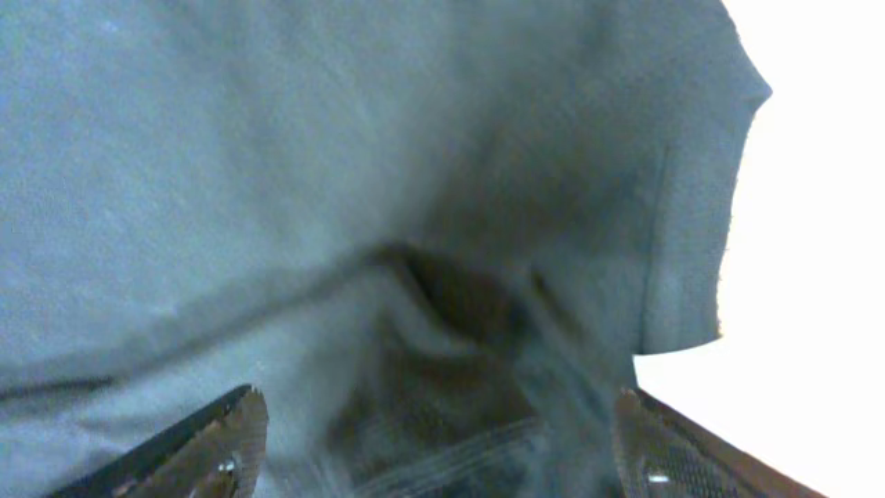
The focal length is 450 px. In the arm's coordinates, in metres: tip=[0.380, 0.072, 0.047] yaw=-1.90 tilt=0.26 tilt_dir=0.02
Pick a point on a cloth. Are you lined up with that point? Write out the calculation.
Cloth: pixel (246, 139)
Going straight down, the gripper lands at: (453, 321)
Error right in the picture ≈ -0.068 m
Error up in the picture ≈ 0.059 m
Picture right, in the arm's axes = (cos(yaw), sin(yaw)) = (cos(-1.90), sin(-1.90)) = (-0.323, -0.946)
Picture up, in the arm's axes = (-sin(yaw), cos(yaw)) = (0.946, -0.323)
Move = error right × picture right + error up × picture up = -0.068 × (-0.323, -0.946) + 0.059 × (0.946, -0.323) = (0.078, 0.045) m
New position = tip + move = (0.380, 0.072) + (0.078, 0.045) = (0.458, 0.117) m
Distance to move = √(0.078² + 0.045²) = 0.090 m
Lined up (within 0.02 m)? 0.090 ≥ 0.02, so no
